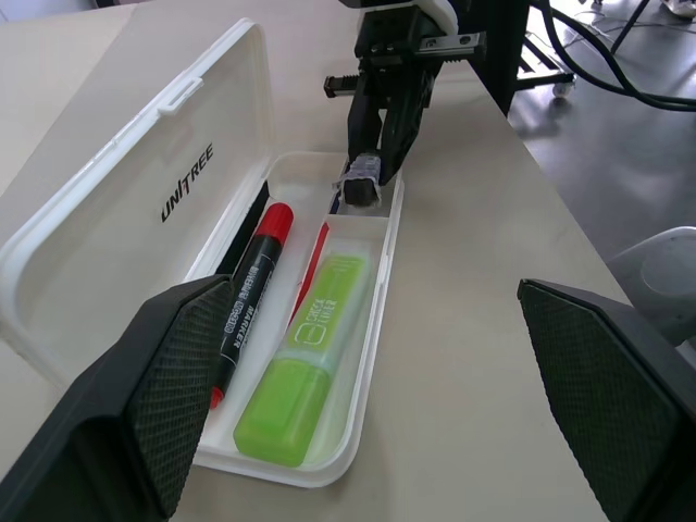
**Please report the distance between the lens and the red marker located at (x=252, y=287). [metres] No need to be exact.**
0.21 metres, roughly.

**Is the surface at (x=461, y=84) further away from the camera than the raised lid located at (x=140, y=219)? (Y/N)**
Y

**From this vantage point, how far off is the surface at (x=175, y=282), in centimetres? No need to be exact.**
Its depth is about 20 centimetres.

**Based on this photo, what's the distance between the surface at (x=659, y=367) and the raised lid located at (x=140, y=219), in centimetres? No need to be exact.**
Roughly 17 centimetres in a straight line.

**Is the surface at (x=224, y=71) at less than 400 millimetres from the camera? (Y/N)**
Y

